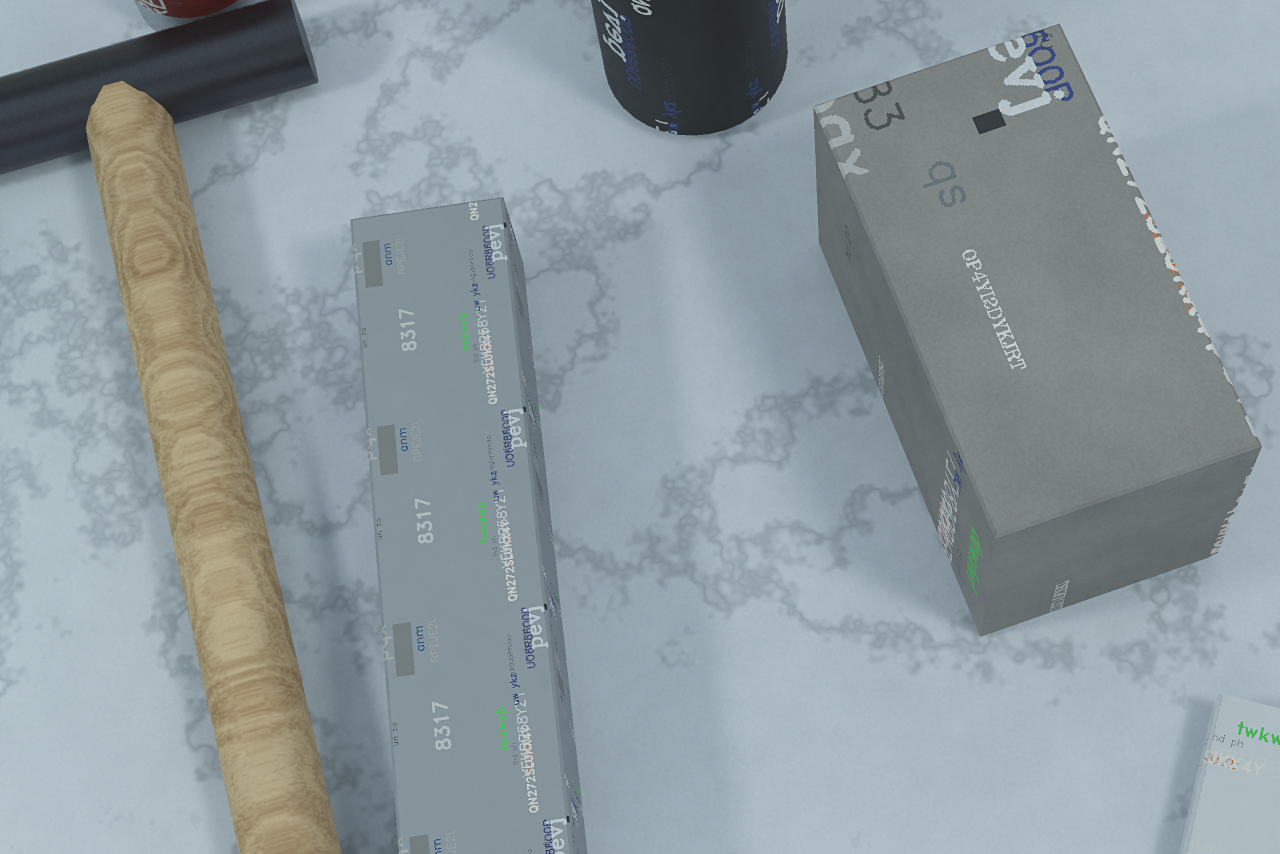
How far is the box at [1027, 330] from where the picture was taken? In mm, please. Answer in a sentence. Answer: The camera is 556 mm from the box at [1027, 330].
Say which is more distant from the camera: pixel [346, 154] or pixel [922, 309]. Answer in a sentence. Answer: It's pixel [346, 154].
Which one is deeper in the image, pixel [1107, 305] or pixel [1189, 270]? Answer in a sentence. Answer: My answer is pixel [1189, 270].
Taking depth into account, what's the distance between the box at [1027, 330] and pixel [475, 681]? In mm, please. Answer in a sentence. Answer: I'd say 158 mm.
